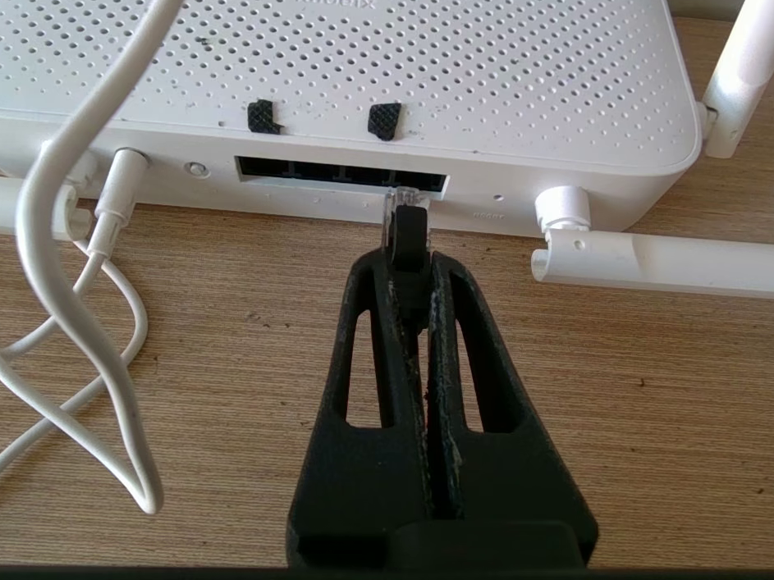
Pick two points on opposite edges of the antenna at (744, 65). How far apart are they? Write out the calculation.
True span ≈ 1.6 cm
Opposite edges: (721, 54), (770, 78)
Span in the image = √((770 − 721)² + (78 − 54)²) = 55 px
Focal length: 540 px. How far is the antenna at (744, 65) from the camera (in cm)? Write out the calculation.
Depth = focal length × true span / span in the image = 540 × 1.6 / 55 = 15.7 cm
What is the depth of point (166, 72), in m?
0.161
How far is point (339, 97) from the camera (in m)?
0.158
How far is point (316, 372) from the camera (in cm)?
16.3
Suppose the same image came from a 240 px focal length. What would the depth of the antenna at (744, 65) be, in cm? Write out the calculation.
Depth = focal length × true span / span in the image = 240 × 1.6 / 55 = 7.0 cm
